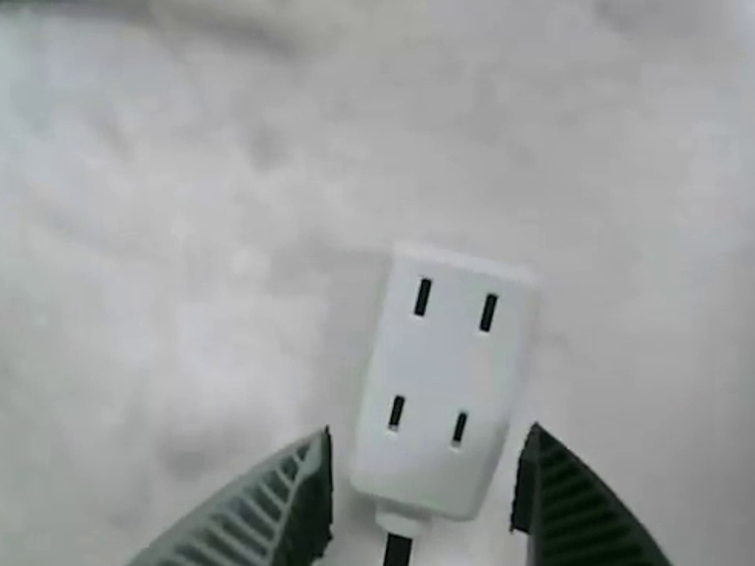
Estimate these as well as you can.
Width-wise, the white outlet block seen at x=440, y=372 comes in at 2.7 cm.
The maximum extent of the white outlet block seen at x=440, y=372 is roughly 4.7 cm.
